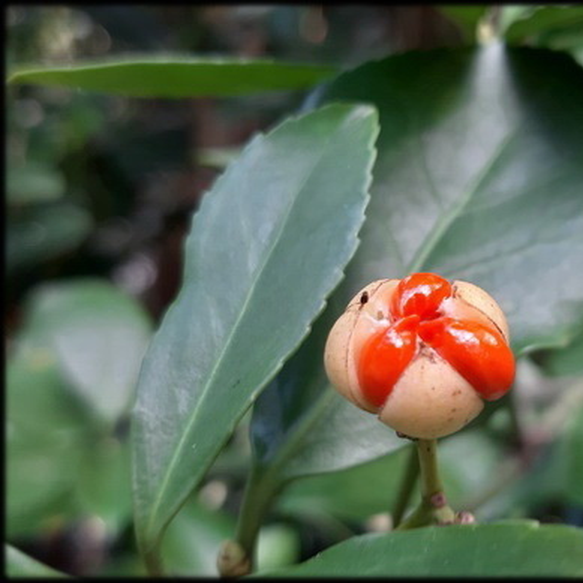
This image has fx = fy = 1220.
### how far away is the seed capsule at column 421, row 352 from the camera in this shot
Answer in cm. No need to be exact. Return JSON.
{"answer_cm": 6}

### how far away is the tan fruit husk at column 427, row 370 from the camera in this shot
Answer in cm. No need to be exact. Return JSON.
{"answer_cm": 6}

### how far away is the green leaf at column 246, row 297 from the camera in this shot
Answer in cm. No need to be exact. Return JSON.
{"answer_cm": 7}

